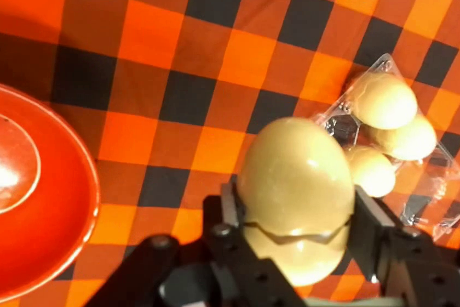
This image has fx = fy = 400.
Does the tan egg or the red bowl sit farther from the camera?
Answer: red bowl
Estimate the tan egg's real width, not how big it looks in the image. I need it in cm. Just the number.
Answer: 4
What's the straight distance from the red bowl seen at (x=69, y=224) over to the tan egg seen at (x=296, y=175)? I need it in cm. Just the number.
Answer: 20
